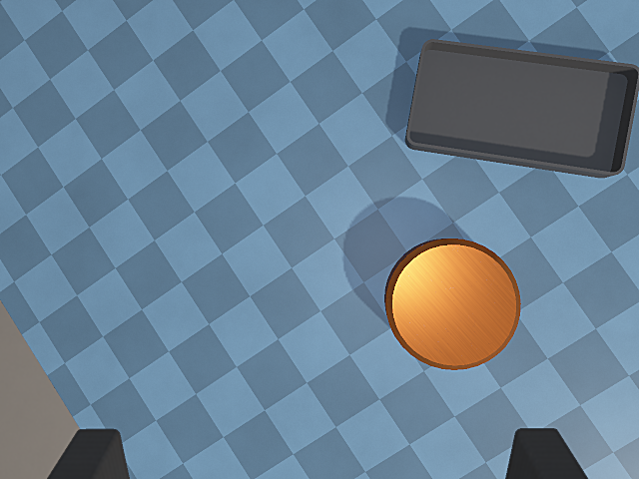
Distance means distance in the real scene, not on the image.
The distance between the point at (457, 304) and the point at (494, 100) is 146mm.
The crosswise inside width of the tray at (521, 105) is 69mm.
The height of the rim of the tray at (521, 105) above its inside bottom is 13mm.
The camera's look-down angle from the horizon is 84°.
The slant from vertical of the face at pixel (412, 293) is 90°.
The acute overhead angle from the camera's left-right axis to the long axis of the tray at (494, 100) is 10°.
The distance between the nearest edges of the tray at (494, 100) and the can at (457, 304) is 58mm.
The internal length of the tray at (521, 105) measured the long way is 138mm.
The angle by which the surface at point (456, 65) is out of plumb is 90°.
